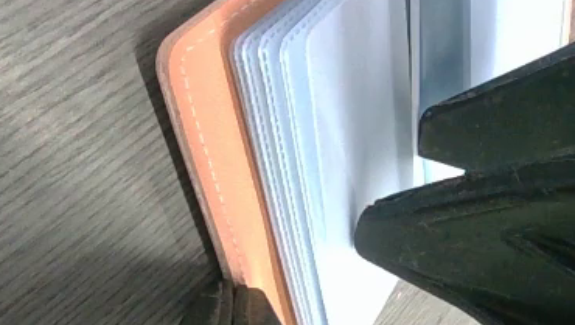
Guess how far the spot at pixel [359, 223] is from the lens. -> 0.149 m
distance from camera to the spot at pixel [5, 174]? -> 0.102 m
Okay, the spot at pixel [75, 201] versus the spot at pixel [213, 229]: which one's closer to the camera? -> the spot at pixel [75, 201]
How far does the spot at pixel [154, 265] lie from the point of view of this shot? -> 0.132 m
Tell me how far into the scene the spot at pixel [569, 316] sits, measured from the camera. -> 0.134 m
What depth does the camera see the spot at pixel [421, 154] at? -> 0.185 m
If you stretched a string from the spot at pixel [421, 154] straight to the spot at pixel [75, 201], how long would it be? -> 0.102 m
